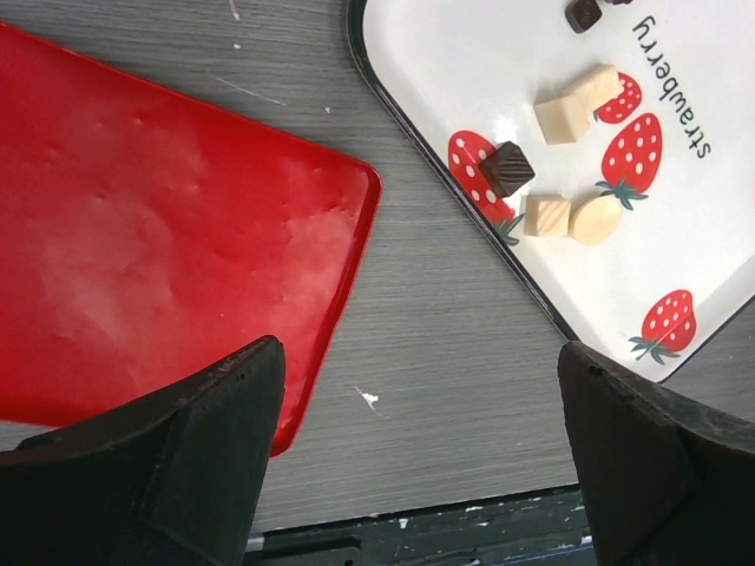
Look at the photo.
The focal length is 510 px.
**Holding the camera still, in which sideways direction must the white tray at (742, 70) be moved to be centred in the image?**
Left.

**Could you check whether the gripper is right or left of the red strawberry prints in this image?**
Left.

